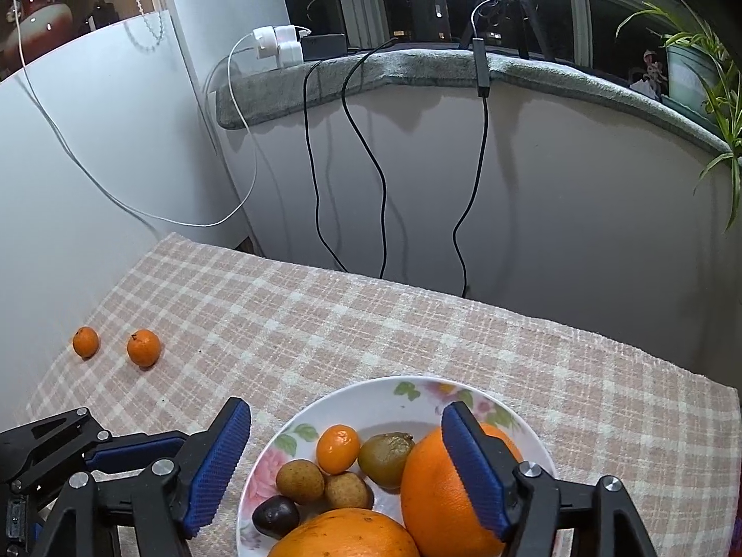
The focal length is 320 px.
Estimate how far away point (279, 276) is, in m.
0.32
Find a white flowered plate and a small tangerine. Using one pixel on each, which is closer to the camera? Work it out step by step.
White flowered plate: at (392, 388), depth ~ 18.7 cm
Small tangerine: at (337, 450), depth ~ 16.0 cm
Comparison: 16.0 < 18.7
Closer to the camera: small tangerine
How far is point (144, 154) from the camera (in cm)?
37.2
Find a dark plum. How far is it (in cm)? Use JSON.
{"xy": [276, 516], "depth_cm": 13.5}
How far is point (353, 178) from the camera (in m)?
0.43
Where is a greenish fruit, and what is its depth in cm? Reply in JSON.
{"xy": [385, 457], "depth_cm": 15.8}
